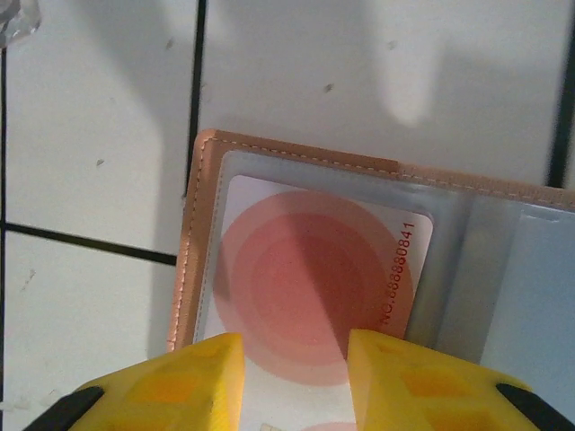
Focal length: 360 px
Operator: How far off is the spot at pixel (x=353, y=275) from the open wallet at (x=190, y=270) in metres? Answer in a sentence.
Robot: The distance of the open wallet at (x=190, y=270) from the spot at pixel (x=353, y=275) is about 0.054 metres.
Operator: If I drew a straight line from the spot at pixel (x=553, y=268) to the spot at pixel (x=569, y=301), how long would it be in metres? Answer in a sentence.
Robot: The 3D distance between the spot at pixel (x=553, y=268) and the spot at pixel (x=569, y=301) comes to 0.007 metres.
Operator: Any idea how far the spot at pixel (x=554, y=250) is from the spot at pixel (x=369, y=121) in metres? Answer in a sentence.
Robot: The distance from the spot at pixel (x=554, y=250) to the spot at pixel (x=369, y=121) is 0.053 metres.
Operator: I want to know how far the spot at pixel (x=27, y=176) is from the camera. Measure in metres. Answer in a sentence.
Robot: In camera coordinates, the spot at pixel (x=27, y=176) has a depth of 0.148 metres.
Operator: Of the open wallet at (x=190, y=270) and the spot at pixel (x=454, y=249), which one is farther from the camera? Answer in a sentence.
Robot: Comparing the open wallet at (x=190, y=270) and the spot at pixel (x=454, y=249), the more distant object is the open wallet at (x=190, y=270).
